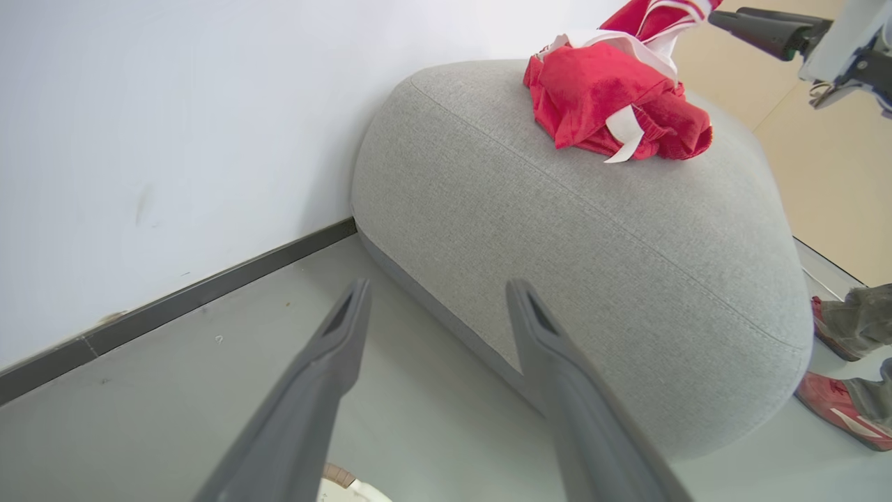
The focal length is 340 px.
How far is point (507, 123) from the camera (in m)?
0.364
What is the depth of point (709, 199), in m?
0.349
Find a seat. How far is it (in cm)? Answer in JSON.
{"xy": [591, 243], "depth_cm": 32.4}
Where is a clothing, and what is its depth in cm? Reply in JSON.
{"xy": [606, 104], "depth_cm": 31.4}
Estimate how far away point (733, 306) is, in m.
0.290
